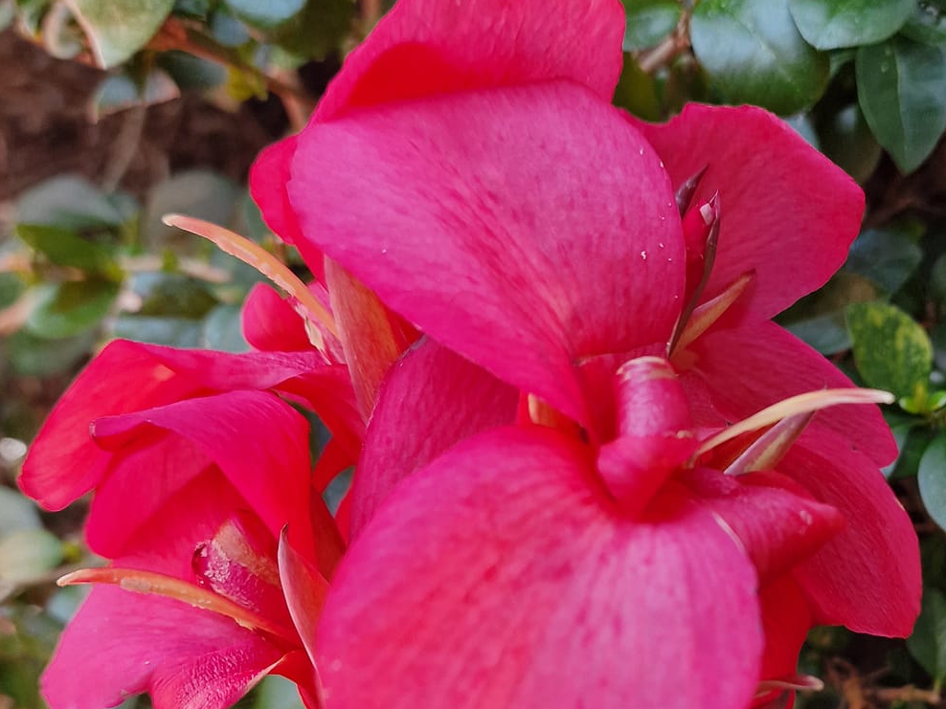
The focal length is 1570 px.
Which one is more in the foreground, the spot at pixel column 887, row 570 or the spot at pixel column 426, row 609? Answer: That's the spot at pixel column 426, row 609.
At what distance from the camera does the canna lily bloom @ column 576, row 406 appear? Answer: The canna lily bloom @ column 576, row 406 sits about 23.0 centimetres away.
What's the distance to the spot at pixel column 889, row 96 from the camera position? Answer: Looks like 41.9 centimetres.
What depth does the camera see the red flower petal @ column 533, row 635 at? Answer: Around 20.7 centimetres.
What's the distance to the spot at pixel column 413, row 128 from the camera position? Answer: Estimated at 23.4 centimetres.
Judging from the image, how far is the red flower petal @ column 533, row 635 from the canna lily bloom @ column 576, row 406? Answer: 4.1 centimetres
